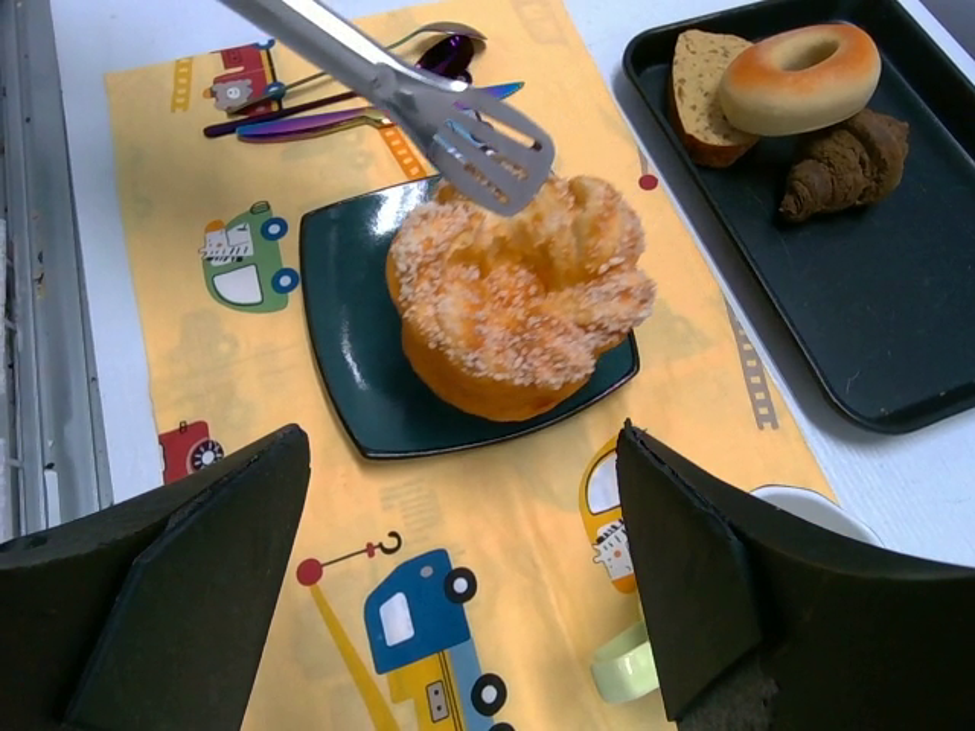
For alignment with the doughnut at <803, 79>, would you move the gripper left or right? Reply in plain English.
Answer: I'm going with right.
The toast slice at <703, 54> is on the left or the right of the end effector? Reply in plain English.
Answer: Right, I think.
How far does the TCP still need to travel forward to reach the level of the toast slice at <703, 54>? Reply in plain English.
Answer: Estimated 0.386m.
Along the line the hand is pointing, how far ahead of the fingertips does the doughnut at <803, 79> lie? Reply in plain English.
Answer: About 0.295m.
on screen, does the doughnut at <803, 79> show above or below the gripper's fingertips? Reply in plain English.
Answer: In the camera image, the doughnut at <803, 79> is above the gripper's fingertips.
